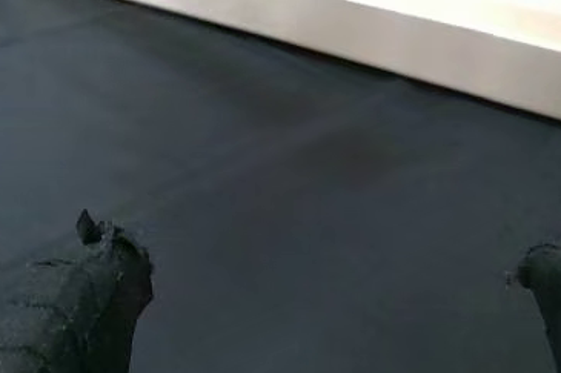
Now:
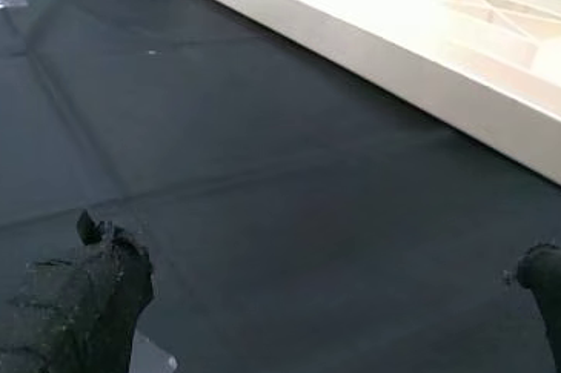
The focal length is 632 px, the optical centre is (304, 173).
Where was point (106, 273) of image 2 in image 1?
on the gripper
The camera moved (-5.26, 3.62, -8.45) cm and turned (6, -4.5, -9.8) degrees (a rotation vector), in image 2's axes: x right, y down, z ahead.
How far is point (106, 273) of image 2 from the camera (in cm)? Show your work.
In image 1: it moves with the camera, so can't triangulate
Estimated depth ~ 8.4 cm
